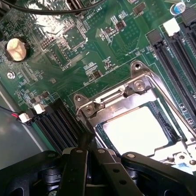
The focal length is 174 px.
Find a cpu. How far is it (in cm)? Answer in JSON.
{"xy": [135, 129], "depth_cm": 14.4}
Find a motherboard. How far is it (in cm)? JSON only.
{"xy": [77, 41], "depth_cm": 14.1}
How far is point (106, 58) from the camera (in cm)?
13.9
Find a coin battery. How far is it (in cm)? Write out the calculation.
Position in the image: (16, 49)
Endpoints: (10, 39), (23, 58)
Span in pixels = √((23 − 10)² + (58 − 39)²) = 23 px
Physical span ≈ 2.0 cm
Depth = focal length × physical span / span in pixels = 174 × 2.0 / 23 = 15.1 cm
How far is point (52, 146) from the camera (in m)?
0.185
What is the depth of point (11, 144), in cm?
15.8
